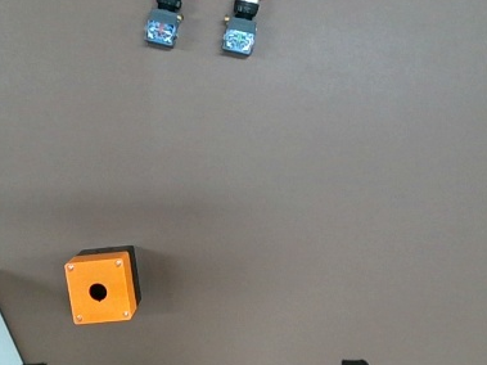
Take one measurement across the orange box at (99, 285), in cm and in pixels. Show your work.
Physical span ≈ 8.6 cm
Opposite edges: (68, 289), (138, 281)
Span in the image = sqrt((138 - 68)^2 + (289 - 281)^2) = 70 px
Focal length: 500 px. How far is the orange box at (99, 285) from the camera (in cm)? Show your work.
Distance = focal length * physical span / span in the image = 500 * 8.6 / 70 = 61.4 cm
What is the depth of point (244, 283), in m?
0.658
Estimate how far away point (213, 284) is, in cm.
66.0
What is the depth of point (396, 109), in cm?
61.8
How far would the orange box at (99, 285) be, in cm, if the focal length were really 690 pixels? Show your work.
Distance = focal length * physical span / span in the image = 690 * 8.6 / 70 = 84.8 cm
